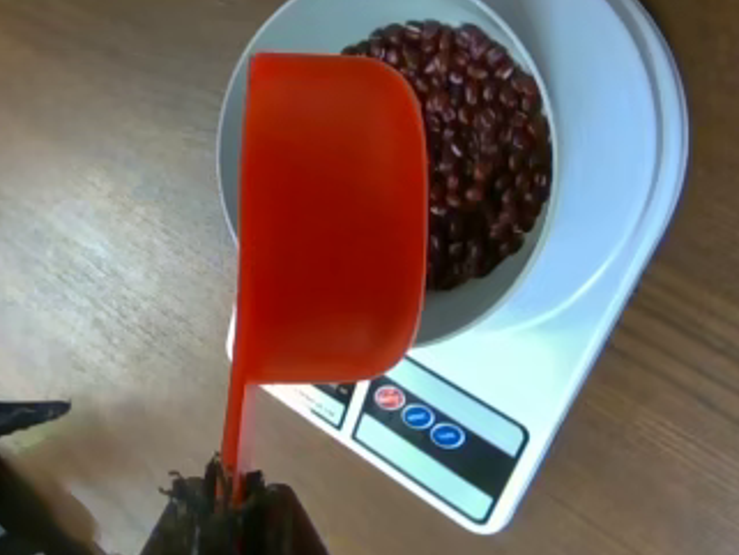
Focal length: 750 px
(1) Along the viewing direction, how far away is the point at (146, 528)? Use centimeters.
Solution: 46.1 cm
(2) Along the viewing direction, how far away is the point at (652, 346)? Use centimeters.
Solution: 29.6 cm
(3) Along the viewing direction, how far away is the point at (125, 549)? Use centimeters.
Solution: 47.6 cm
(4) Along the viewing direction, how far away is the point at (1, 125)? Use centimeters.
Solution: 45.4 cm
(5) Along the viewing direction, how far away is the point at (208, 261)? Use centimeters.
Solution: 39.2 cm
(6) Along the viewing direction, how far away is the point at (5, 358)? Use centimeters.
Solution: 50.3 cm
